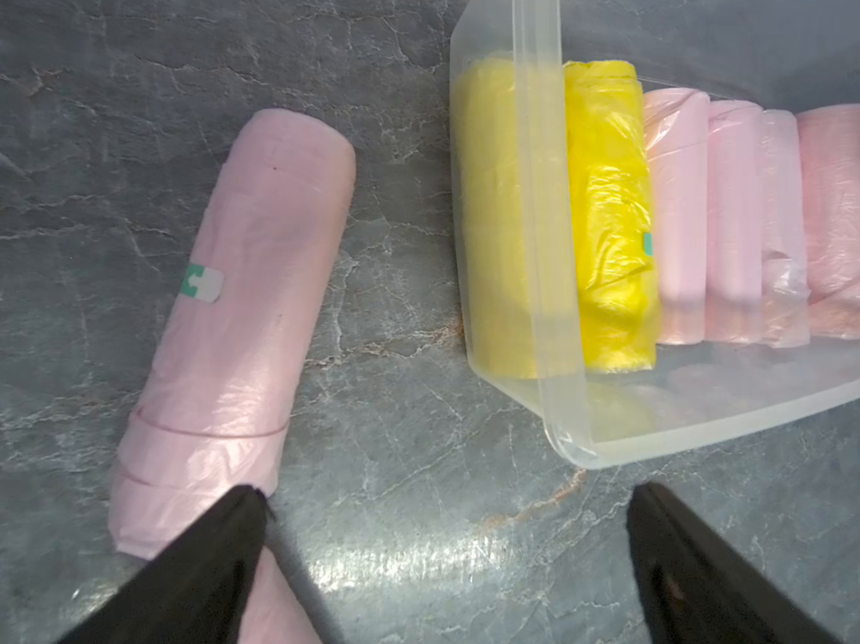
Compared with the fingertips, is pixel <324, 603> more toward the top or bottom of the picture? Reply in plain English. Pixel <324, 603> is nearer the bottom of the picture than the fingertips.
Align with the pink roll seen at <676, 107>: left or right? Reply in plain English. In the photo, the pink roll seen at <676, 107> is found to the right of the gripper.
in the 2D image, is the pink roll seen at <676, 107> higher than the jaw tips Yes.
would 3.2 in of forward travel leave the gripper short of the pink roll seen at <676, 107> yes
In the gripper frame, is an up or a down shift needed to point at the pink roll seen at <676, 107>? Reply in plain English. For pointing at the pink roll seen at <676, 107>, the required vertical shift in the gripper's own frame is up.
